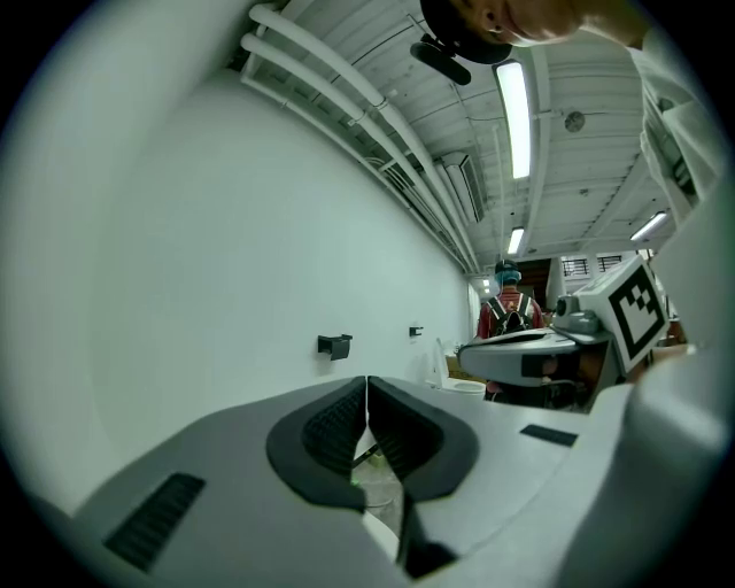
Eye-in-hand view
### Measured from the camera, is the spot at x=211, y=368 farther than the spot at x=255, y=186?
Nope.

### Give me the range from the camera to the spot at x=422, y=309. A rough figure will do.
Its depth is about 2029 mm.

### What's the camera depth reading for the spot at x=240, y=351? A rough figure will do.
It's 608 mm away.

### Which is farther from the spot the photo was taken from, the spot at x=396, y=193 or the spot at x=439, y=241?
I'd go with the spot at x=439, y=241.

